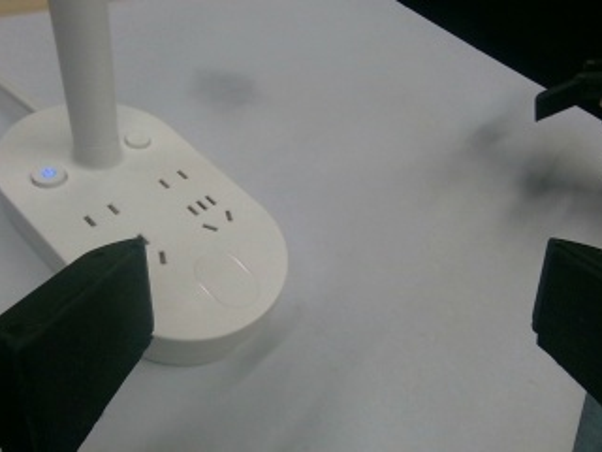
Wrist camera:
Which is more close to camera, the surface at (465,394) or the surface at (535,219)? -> the surface at (465,394)
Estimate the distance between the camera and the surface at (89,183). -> 21.3 cm
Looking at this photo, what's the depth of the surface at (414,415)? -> 21.5 cm
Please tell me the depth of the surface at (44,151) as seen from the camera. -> 21.8 cm
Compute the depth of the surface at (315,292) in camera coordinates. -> 24.6 cm
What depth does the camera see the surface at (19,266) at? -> 20.8 cm
